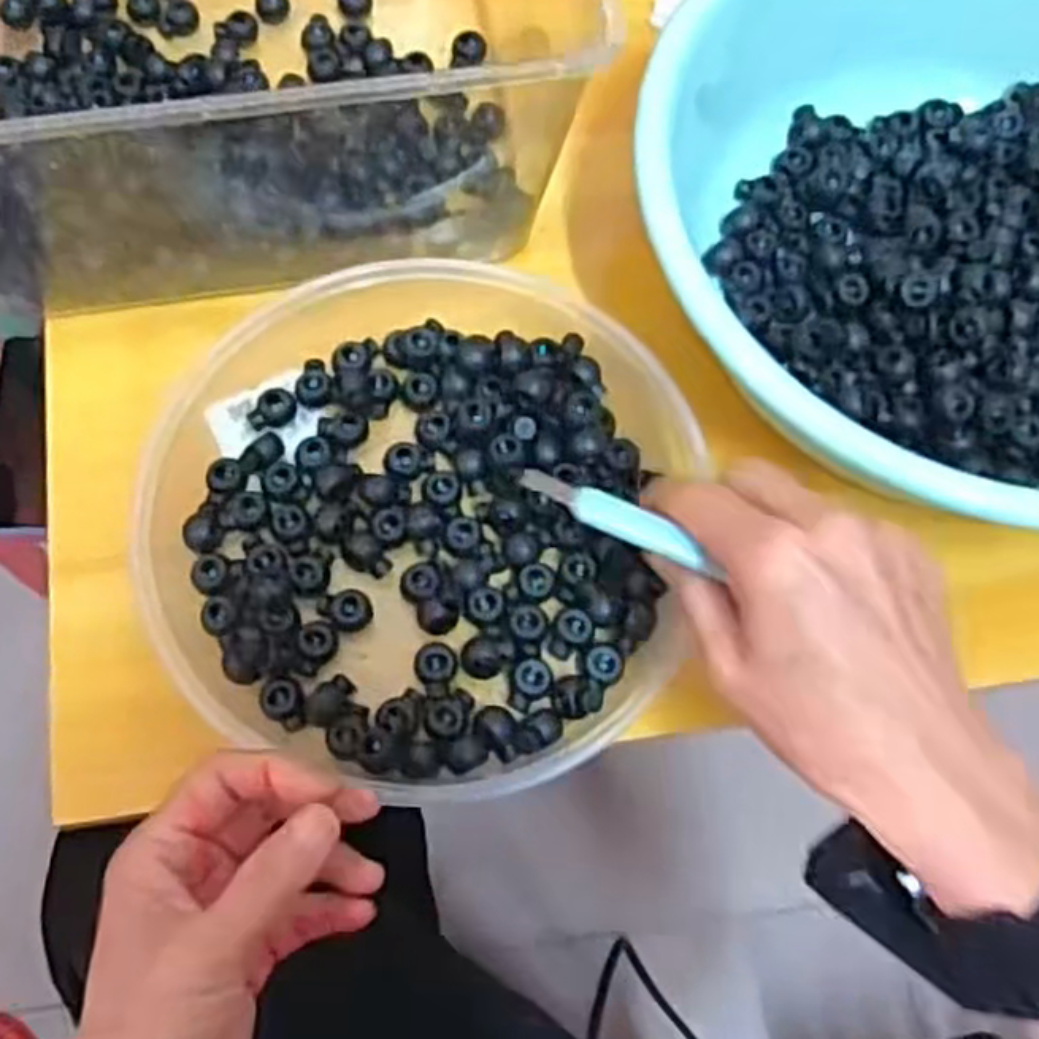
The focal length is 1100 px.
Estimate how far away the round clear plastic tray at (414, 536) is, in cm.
45.9
